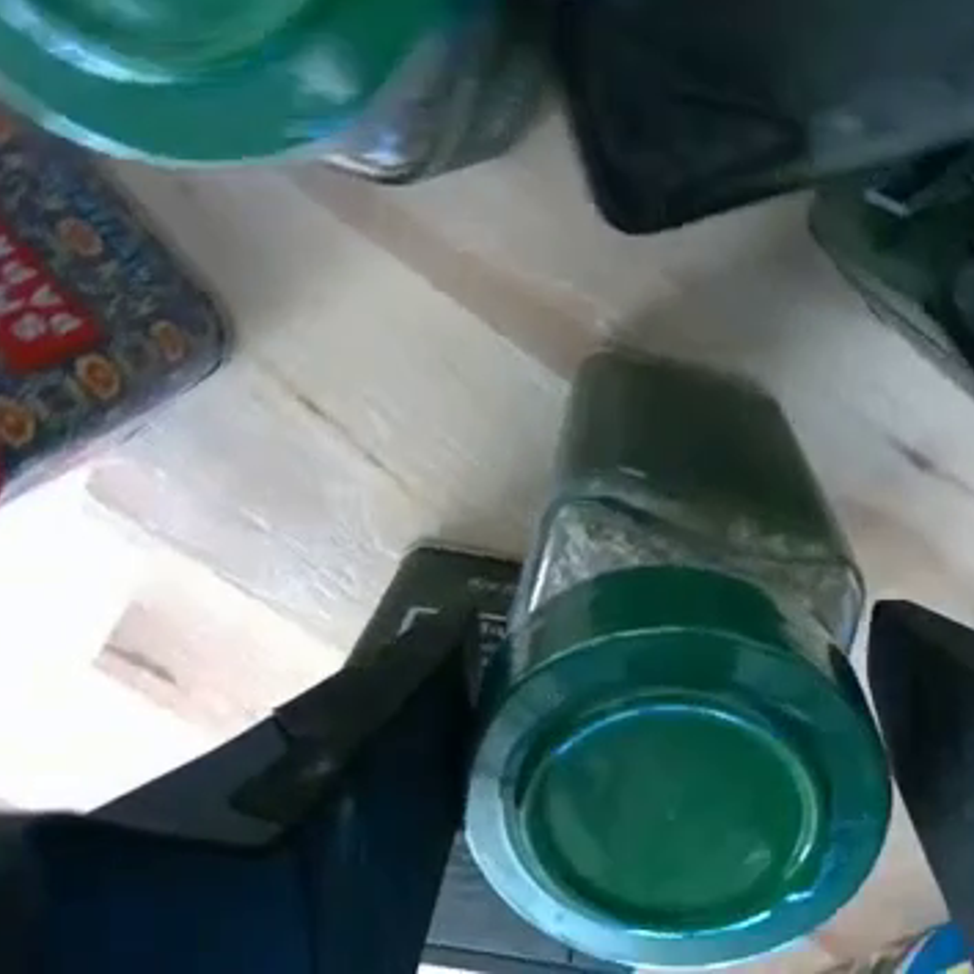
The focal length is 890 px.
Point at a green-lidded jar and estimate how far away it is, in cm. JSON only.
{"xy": [678, 810], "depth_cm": 8.1}
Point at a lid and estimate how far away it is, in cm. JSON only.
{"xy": [174, 70], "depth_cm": 6.7}
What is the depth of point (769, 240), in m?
0.170
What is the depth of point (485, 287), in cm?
17.6
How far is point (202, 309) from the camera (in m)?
0.175
